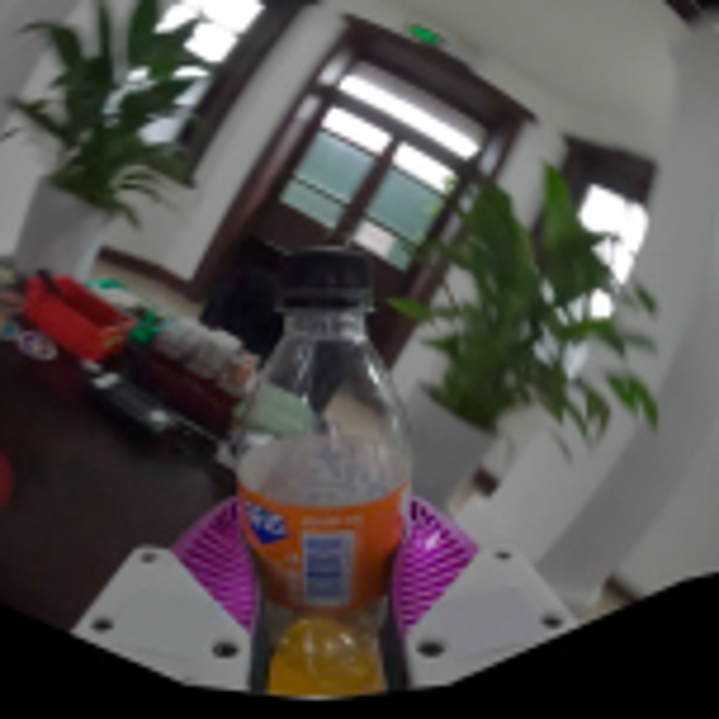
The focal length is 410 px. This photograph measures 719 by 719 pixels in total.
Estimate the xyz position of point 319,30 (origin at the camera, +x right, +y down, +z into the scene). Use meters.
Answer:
(-0.265, -2.725, 2.626)

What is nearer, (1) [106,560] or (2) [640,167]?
(1) [106,560]

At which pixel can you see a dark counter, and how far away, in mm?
[2, 517], 189 mm

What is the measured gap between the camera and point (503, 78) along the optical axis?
9.019 feet

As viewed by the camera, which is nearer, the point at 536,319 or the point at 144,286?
the point at 536,319

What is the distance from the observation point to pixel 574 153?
2.91 metres

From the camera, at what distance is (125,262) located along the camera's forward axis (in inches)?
119.84

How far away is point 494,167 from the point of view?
3.01 m

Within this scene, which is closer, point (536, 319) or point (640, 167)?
point (536, 319)

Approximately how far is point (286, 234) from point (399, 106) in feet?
5.19

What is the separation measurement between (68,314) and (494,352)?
0.57m

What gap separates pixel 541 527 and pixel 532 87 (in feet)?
11.20

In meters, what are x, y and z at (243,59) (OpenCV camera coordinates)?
(-0.907, -2.470, 2.648)

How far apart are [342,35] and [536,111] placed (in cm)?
177.3

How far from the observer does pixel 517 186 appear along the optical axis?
3.03 meters

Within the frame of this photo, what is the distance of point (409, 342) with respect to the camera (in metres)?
3.47

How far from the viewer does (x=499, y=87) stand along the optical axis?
277.6 cm

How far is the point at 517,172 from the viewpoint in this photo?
299.3 centimetres
